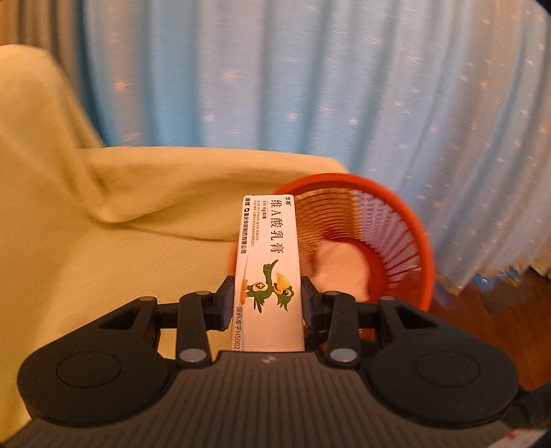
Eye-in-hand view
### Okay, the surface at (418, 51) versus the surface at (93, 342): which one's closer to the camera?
the surface at (93, 342)

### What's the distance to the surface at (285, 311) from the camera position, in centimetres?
11.5 cm

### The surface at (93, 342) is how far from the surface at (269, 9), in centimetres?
51.7 cm

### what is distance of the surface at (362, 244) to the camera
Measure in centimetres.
36.2 cm

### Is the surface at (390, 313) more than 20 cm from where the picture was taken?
nope

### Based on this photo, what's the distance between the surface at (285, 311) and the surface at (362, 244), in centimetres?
28.0 cm

